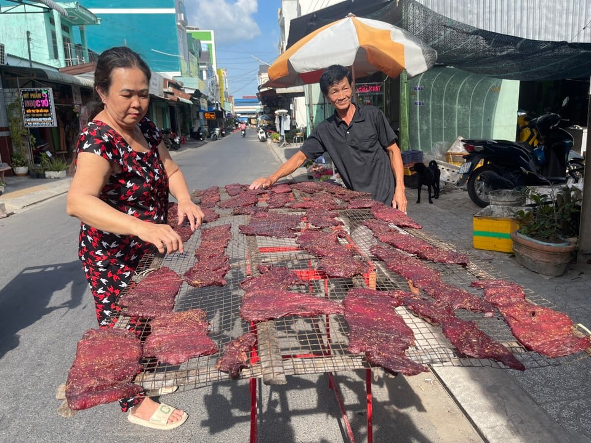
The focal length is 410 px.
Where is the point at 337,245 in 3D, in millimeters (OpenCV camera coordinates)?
(257, 147, 2523)

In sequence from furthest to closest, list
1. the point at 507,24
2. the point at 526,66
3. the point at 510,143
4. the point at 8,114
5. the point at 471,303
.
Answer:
1. the point at 8,114
2. the point at 507,24
3. the point at 526,66
4. the point at 510,143
5. the point at 471,303

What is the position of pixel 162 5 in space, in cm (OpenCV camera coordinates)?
(-1124, -1833, 3453)

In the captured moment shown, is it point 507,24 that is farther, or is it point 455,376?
point 507,24

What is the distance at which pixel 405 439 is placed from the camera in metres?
2.39

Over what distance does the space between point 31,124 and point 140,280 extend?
1339cm

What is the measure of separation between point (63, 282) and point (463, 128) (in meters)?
10.8

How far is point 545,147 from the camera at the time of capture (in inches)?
279

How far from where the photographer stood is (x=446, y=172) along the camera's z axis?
9.36m

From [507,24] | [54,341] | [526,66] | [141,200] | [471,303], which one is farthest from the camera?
[507,24]

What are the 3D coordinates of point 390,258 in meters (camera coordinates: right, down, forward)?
(0.55, 0.21, 2.34)

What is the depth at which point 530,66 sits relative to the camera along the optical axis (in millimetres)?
8383

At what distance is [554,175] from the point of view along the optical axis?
7051 mm

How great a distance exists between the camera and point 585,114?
1228cm

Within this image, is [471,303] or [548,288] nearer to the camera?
[471,303]

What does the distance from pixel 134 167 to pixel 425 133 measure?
410 inches

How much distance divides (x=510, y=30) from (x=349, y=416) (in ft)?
36.5

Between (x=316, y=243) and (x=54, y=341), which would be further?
(x=54, y=341)

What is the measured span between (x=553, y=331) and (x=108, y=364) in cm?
167

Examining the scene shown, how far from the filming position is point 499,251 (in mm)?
5121

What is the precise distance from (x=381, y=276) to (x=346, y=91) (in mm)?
1728

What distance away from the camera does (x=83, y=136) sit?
2.01 metres

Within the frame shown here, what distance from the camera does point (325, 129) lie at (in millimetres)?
3758
